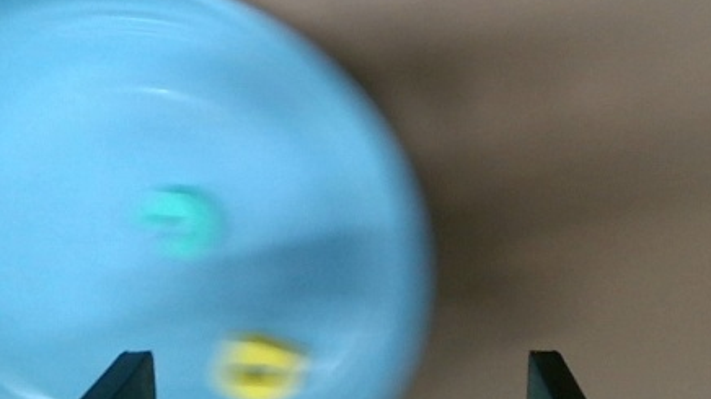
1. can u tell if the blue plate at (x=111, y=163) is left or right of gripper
From what I can see, left.
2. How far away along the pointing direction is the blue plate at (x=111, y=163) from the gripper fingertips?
Something like 0.056 m.
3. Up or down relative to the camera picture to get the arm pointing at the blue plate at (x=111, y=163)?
Up.
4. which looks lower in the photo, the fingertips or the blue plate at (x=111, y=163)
In the photo, the fingertips appear lower than the blue plate at (x=111, y=163).
